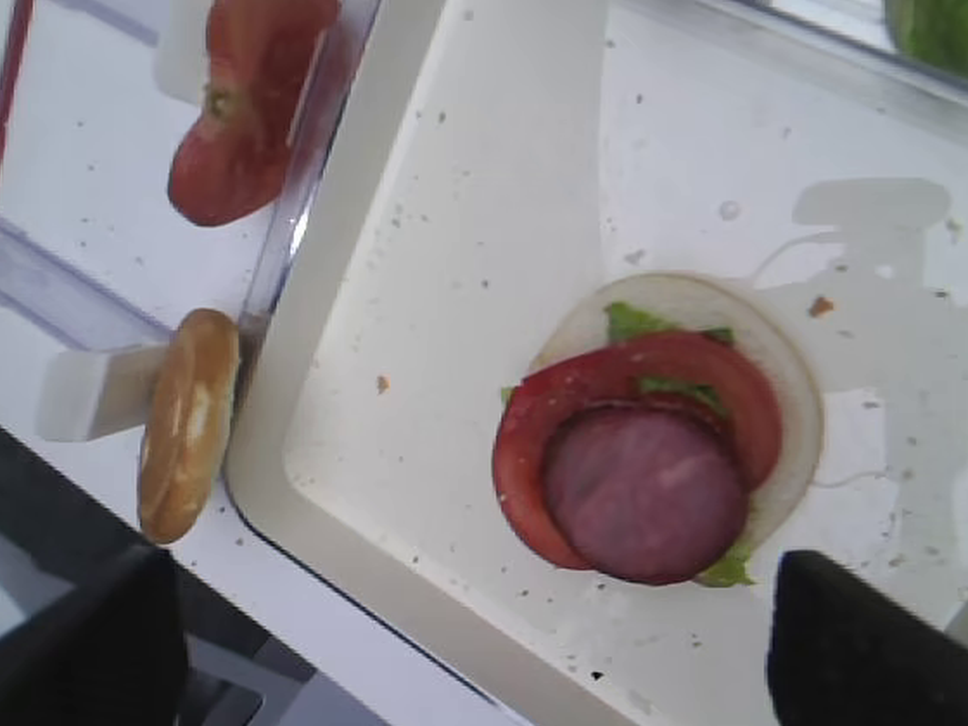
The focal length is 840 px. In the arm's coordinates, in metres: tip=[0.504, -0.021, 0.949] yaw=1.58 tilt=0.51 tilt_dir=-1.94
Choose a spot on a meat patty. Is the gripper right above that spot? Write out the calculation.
Meat patty: pixel (643, 493)
Where the gripper would land: (701, 410)
Error right in the image: about -0.013 m
Error up in the image: about -0.025 m
Image right, in the arm's axes = (cos(yaw), sin(yaw)) = (cos(1.58), sin(1.58)) = (-0.009, 1.000)
Image up, in the arm's axes = (-sin(yaw), cos(yaw)) = (-1.000, -0.009)
Move = error right * image right + error up * image up = -0.013 * (-0.009, 1.000) + (-0.025) * (-1.000, -0.009) = (0.025, -0.013) m
New position = tip + move = (0.504, -0.021) + (0.025, -0.013) = (0.529, -0.034) m
Length of the move = sqrt(0.025^2 + (-0.013)^2) = 0.028 m
Lined up (within 0.02 m)? 0.028 >= 0.02, so no
